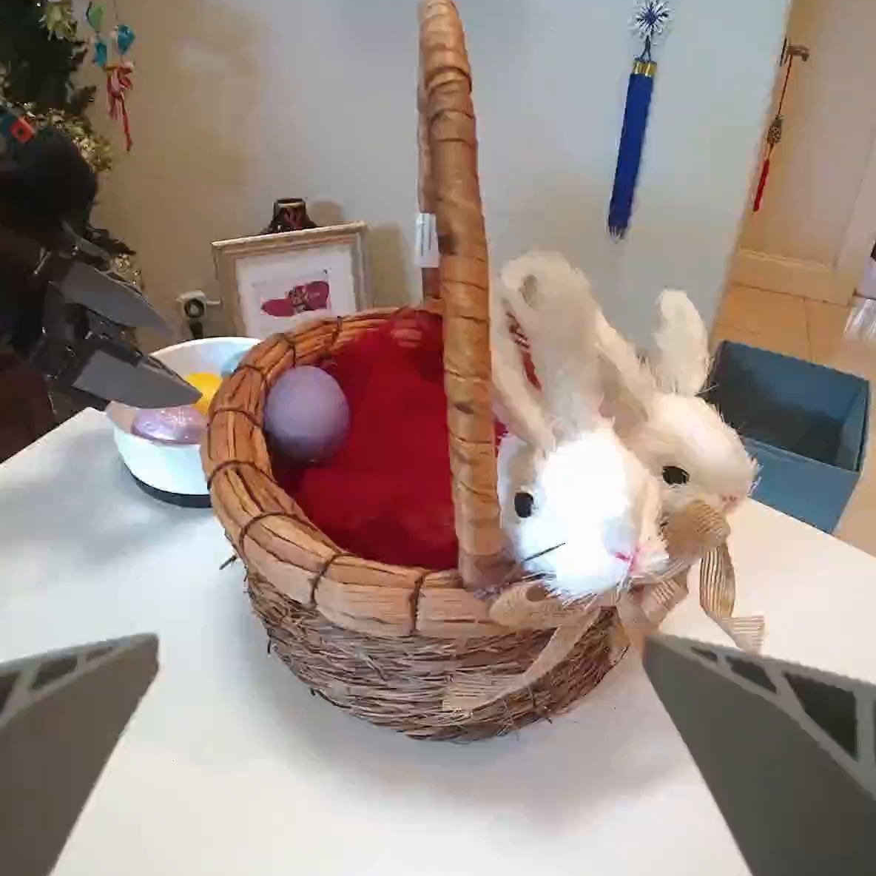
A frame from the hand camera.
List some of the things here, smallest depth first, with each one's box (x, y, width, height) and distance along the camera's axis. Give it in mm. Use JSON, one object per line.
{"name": "white plush bunny", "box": [491, 253, 177, 347], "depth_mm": 223}
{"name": "white plush bunny", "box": [597, 290, 159, 226], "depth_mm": 256}
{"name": "purple egg", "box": [263, 366, 86, 98], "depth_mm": 340}
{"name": "white bowl", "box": [106, 337, 152, 170], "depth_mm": 441}
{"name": "purple egg", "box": [131, 405, 76, 40], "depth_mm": 442}
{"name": "framed red picture", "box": [212, 221, 156, 117], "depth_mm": 1458}
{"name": "blue-gray bin", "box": [703, 341, 167, 192], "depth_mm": 1554}

